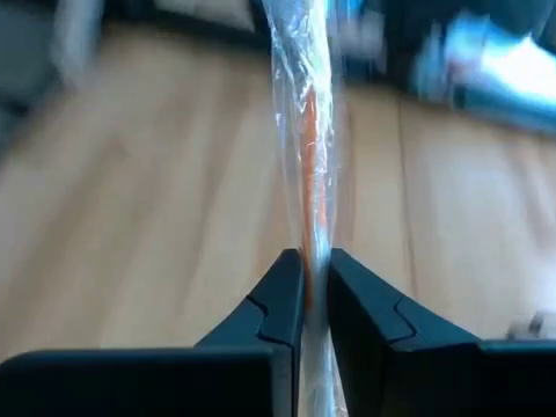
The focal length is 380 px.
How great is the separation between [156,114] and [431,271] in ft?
0.96

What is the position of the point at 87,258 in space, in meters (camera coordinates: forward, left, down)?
(0.273, 0.137, 0.036)

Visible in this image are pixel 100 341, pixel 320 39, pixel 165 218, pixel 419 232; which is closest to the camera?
pixel 320 39

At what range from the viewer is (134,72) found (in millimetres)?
396

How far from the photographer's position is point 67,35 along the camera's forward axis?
1.309 feet

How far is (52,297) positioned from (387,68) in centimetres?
41.6

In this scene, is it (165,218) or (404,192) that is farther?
(404,192)

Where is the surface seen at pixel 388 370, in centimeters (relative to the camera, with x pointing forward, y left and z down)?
(6.1, -1.8, 2.6)

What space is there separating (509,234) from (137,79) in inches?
15.93

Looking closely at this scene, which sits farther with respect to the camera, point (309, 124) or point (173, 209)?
point (173, 209)

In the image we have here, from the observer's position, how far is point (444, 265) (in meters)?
0.33

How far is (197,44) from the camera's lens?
17.36 inches

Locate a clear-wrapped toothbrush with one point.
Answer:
(309,138)

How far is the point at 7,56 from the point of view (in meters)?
0.38

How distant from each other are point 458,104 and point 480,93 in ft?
0.10

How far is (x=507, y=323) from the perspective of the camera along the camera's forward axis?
12.01 inches

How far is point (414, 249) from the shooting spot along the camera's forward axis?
0.33 metres

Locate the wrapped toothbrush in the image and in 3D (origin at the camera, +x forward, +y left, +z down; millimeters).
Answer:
(311,257), at (96, -8, 12)

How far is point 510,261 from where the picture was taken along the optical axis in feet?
1.12
